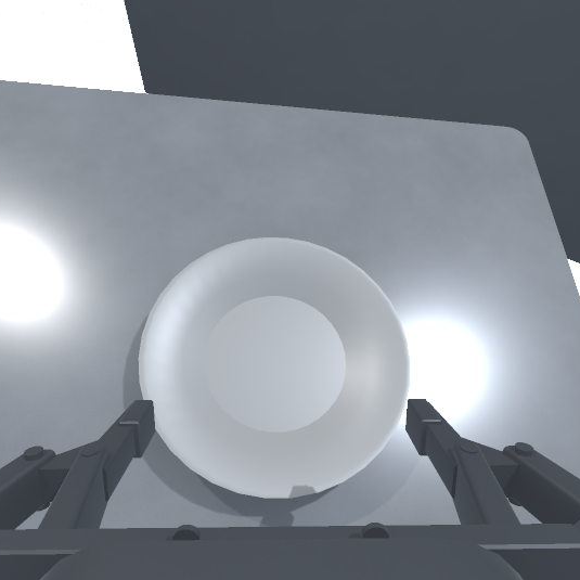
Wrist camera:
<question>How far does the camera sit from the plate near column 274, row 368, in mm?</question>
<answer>Approximately 233 mm.</answer>
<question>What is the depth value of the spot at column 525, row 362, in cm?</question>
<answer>Depth: 25.4 cm.</answer>
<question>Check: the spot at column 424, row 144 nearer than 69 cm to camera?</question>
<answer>Yep</answer>
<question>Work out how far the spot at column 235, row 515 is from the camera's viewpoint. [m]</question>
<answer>Around 0.201 m.</answer>
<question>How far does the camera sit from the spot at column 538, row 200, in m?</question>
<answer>Somewhere near 0.317 m.</answer>
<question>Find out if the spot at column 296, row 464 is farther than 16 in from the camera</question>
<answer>Nope</answer>
